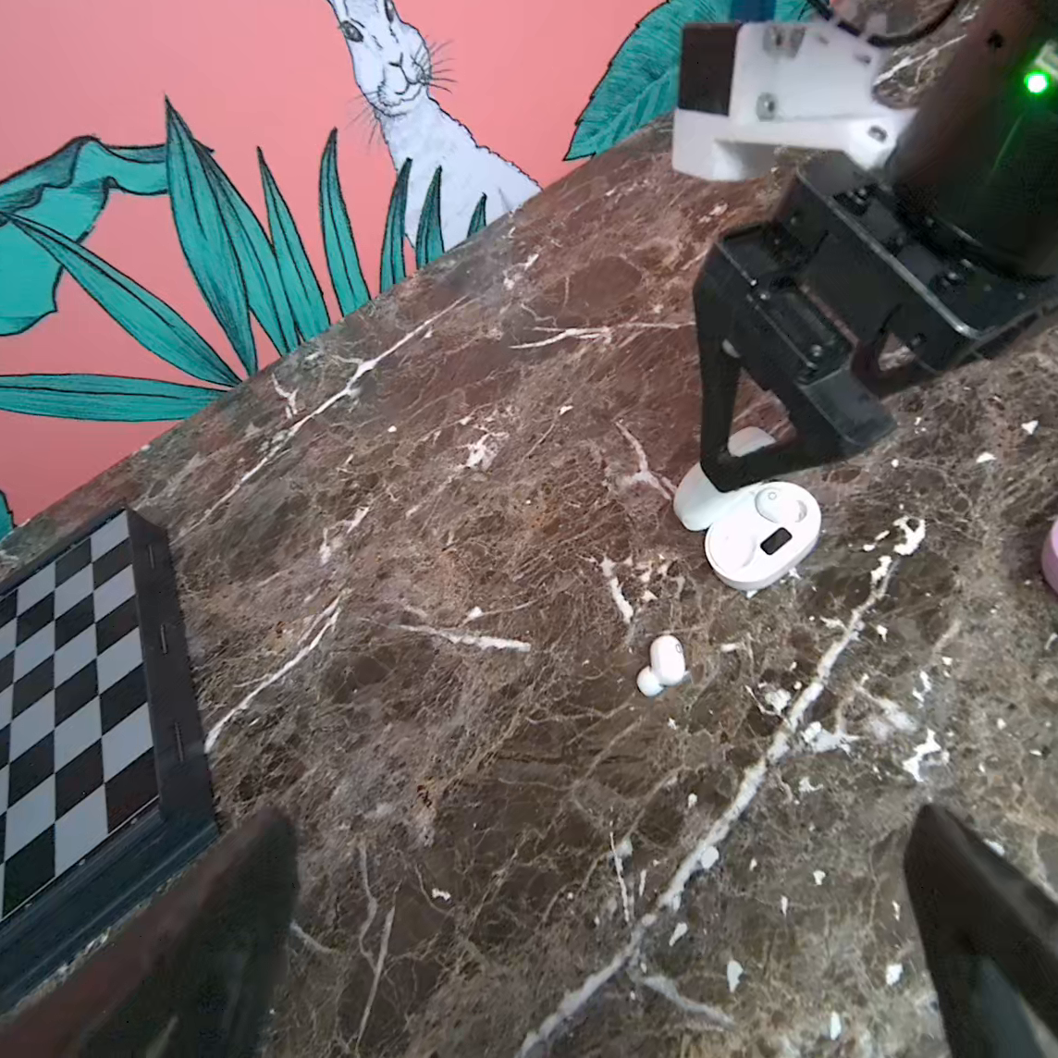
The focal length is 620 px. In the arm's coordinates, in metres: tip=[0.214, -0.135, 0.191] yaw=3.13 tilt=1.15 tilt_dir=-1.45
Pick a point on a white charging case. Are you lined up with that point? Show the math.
White charging case: at (763, 535)
Going straight down, the gripper lands at: (732, 941)
Gap right in the picture ≈ 0.039 m
Gap up in the picture ≈ 0.151 m
Picture right, in the arm's axes = (cos(yaw), sin(yaw)) = (cos(3.13), sin(3.13)) = (-1.000, 0.012)
Picture up, in the arm's axes = (-sin(yaw), cos(yaw)) = (-0.012, -1.000)
Move = gap right · picture right + gap up · picture up = 0.039 · (-1.000, 0.012) + 0.151 · (-0.012, -1.000) = (-0.041, -0.151) m
Goal = tip + move = (0.214, -0.135) + (-0.041, -0.151) = (0.173, -0.286) m
Distance to move = √((-0.041)² + (-0.151)²) = 0.156 m
Lined up (within 0.02 m)? 0.156 ≥ 0.02, so no
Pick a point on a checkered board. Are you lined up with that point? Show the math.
Checkered board: at (72, 720)
Going straight down, the gripper lands at: (732, 941)
Gap right in the picture ≈ -0.343 m
Gap up in the picture ≈ 0.102 m
Picture right, in the arm's axes = (cos(yaw), sin(yaw)) = (cos(3.13), sin(3.13)) = (-1.000, 0.012)
Picture up, in the arm's axes = (-sin(yaw), cos(yaw)) = (-0.012, -1.000)
Move = gap right · picture right + gap up · picture up = -0.343 · (-1.000, 0.012) + 0.102 · (-0.012, -1.000) = (0.342, -0.106) m
Goal = tip + move = (0.214, -0.135) + (0.342, -0.106) = (0.556, -0.241) m
Distance to move = √(0.342² + (-0.106)²) = 0.358 m
Lined up (within 0.02 m)? 0.358 ≥ 0.02, so no
